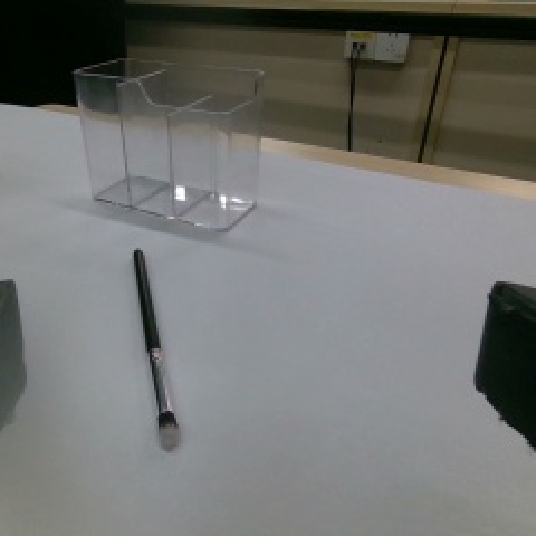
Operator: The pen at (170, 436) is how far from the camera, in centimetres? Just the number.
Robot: 19.9
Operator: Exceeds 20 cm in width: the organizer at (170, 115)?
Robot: no
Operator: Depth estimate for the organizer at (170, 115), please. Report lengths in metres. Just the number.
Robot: 0.319
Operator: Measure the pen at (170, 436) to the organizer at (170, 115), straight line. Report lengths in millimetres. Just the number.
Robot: 208
